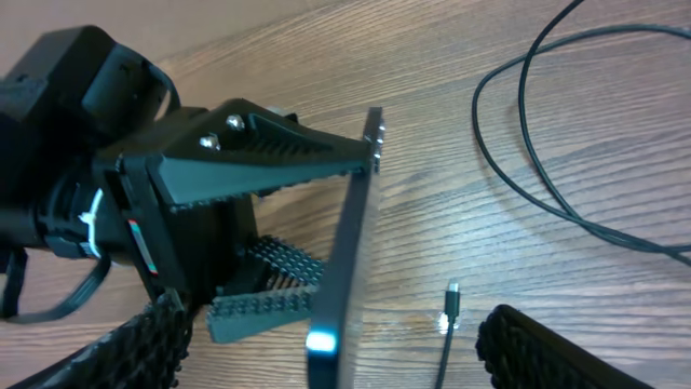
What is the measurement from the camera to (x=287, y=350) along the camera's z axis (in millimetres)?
334

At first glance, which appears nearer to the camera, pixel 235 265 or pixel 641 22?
pixel 235 265

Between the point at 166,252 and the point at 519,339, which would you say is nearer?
the point at 519,339

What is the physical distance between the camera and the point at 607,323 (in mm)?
263

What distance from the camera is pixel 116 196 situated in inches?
5.43

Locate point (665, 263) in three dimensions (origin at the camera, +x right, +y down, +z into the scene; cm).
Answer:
(24.5, 5.3, 26.3)

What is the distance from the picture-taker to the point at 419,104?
0.371m

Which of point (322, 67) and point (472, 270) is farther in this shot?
point (322, 67)

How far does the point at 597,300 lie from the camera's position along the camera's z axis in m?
0.269

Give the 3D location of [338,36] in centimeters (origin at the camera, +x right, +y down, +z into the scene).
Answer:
(-0.5, -19.6, 43.7)

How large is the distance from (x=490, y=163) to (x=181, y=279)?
0.271 meters

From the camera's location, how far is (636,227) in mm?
275

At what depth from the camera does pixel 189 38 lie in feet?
1.627

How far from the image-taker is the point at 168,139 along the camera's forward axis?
0.131 meters

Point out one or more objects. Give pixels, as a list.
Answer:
- phone (348, 238)

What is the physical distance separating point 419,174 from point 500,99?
0.108 m

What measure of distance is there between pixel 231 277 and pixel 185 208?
0.075m

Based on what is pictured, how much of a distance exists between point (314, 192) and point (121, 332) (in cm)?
30.8
